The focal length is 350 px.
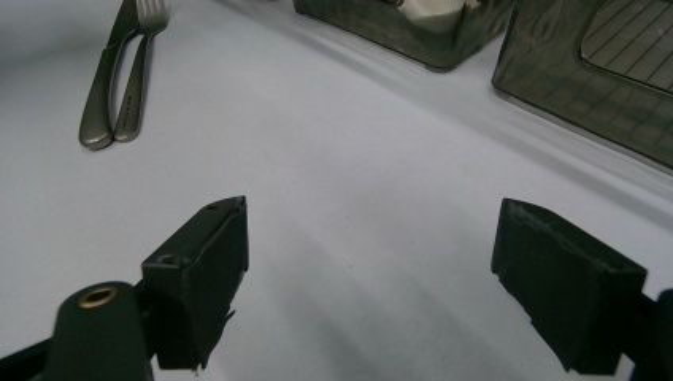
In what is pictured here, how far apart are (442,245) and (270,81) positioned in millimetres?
148

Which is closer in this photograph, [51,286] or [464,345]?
[464,345]

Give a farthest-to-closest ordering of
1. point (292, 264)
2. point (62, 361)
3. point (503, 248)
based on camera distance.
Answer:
point (292, 264)
point (503, 248)
point (62, 361)

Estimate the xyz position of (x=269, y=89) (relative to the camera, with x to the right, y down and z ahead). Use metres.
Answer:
(-0.042, -0.062, 0.214)

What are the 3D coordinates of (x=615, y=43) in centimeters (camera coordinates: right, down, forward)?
(16.7, -8.8, 20.5)

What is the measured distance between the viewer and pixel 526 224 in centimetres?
7.8

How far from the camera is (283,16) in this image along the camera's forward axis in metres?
0.274

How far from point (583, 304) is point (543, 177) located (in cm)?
10.7

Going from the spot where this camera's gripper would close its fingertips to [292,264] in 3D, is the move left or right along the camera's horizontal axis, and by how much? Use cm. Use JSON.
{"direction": "left", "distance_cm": 2.6}

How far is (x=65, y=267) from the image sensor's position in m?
0.147

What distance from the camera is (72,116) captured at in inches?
8.52

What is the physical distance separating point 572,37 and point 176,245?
0.171m

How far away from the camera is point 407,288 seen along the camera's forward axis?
127mm

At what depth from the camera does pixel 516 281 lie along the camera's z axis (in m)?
0.081

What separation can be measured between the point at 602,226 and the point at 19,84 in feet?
1.187

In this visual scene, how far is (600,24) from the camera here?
0.725 feet

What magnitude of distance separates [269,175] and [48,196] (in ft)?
0.377

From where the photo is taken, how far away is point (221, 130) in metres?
0.194

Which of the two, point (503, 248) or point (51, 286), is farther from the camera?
point (51, 286)

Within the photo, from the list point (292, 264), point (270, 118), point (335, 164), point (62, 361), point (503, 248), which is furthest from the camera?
point (270, 118)

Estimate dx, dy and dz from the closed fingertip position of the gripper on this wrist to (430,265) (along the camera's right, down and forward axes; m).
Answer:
(0.027, 0.022, 0.019)

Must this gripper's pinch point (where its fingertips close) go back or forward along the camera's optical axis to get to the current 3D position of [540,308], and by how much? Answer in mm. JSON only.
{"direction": "back", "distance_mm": 39}

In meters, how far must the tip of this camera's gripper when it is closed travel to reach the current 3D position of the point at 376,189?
0.046

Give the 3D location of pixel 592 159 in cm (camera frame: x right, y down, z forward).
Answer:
(11.7, -1.4, 15.6)

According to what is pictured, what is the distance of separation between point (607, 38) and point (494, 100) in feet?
0.306

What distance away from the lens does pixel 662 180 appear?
14.6cm

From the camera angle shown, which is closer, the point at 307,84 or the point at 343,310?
the point at 343,310
